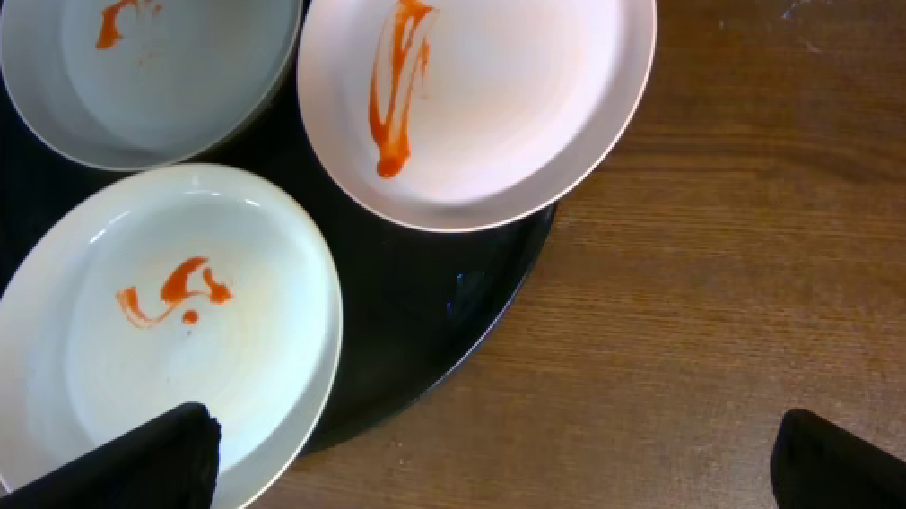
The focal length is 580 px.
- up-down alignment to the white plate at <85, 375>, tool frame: 13 centimeters down.
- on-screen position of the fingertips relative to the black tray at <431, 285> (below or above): Below.
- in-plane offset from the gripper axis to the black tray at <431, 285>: 3 centimeters to the left, then 8 centimeters down.
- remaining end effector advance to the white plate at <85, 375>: 17 centimeters.
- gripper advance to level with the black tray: 19 centimeters.
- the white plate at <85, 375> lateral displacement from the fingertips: 21 centimeters to the left.
